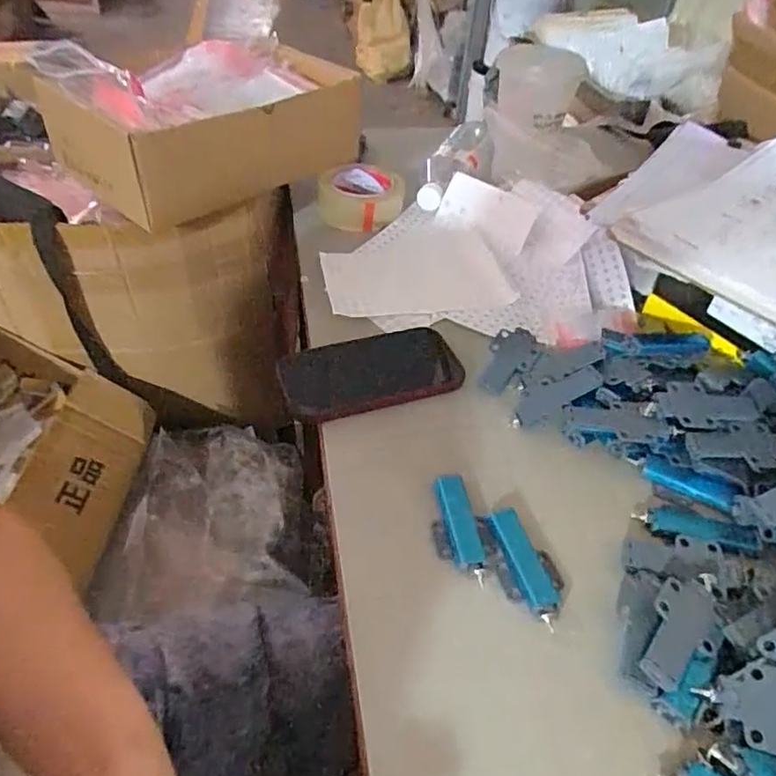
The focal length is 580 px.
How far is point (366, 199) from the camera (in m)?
0.756
